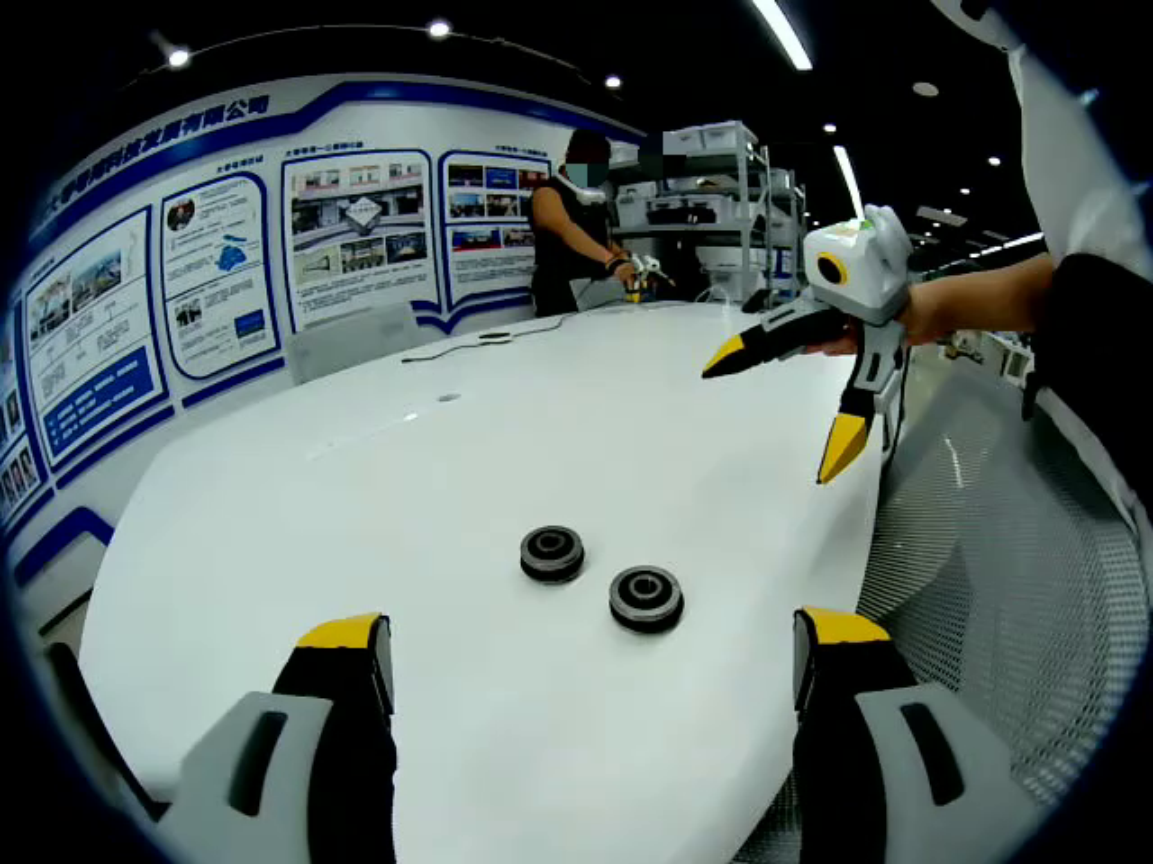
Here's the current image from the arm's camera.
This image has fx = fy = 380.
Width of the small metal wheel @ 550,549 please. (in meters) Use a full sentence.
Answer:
The true width of the small metal wheel @ 550,549 is 0.040m.
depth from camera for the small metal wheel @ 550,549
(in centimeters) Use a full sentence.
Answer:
The distance from the camera to the small metal wheel @ 550,549 is 24.3cm.
